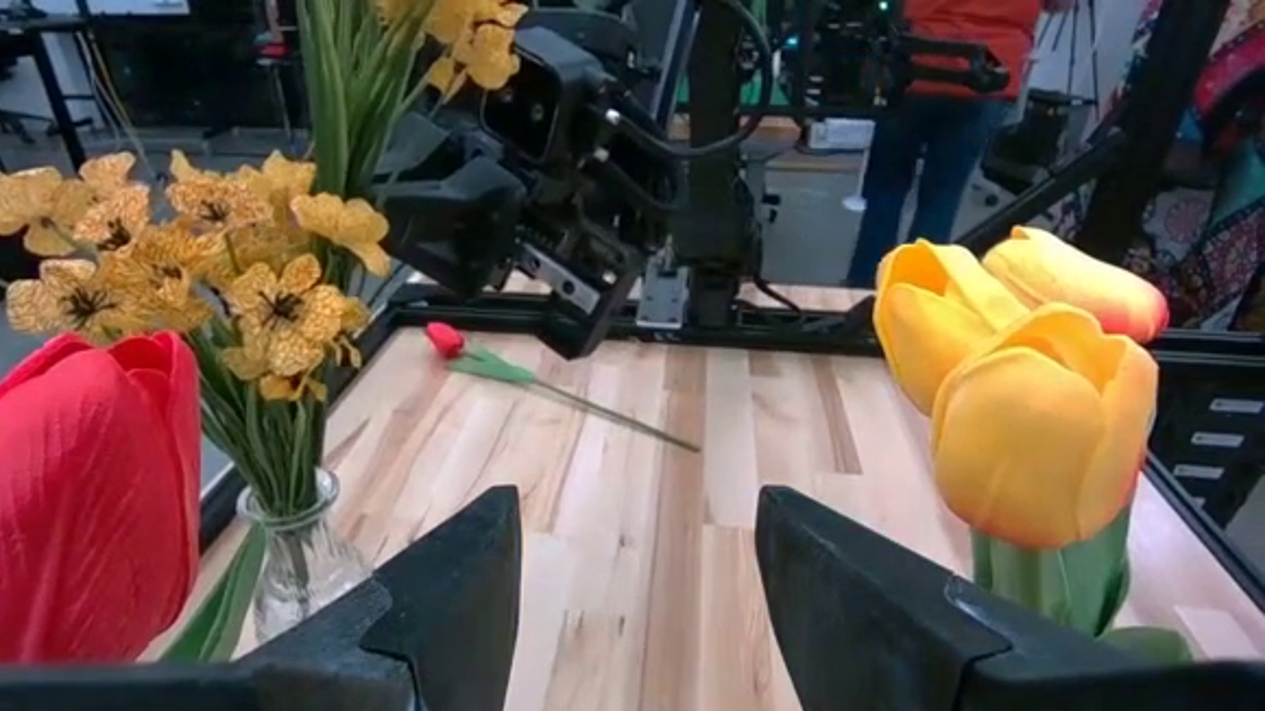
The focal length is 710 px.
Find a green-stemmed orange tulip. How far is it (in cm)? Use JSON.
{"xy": [1043, 404], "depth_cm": 10.2}
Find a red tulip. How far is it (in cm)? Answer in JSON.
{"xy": [46, 546], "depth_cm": 8.0}
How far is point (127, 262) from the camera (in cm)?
21.0
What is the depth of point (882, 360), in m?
0.758
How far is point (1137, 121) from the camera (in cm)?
60.6
